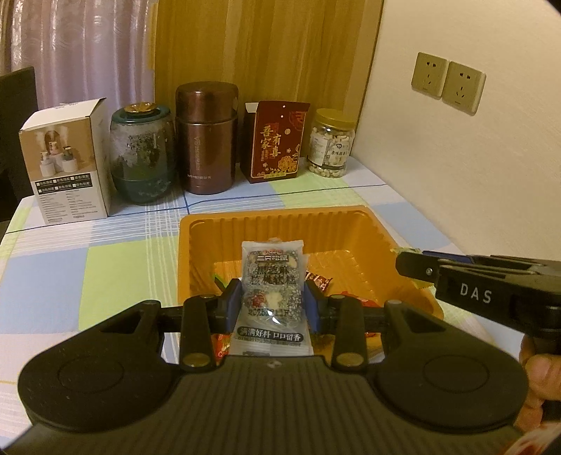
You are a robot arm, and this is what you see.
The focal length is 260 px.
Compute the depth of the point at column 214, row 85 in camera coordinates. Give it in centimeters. 39.8 centimeters
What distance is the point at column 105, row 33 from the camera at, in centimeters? 75.6 centimeters
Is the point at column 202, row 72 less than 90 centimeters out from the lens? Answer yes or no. yes
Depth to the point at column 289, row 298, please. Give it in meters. 0.142 meters
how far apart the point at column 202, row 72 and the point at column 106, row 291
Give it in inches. 15.9 inches
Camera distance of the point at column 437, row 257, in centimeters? 15.4 centimeters
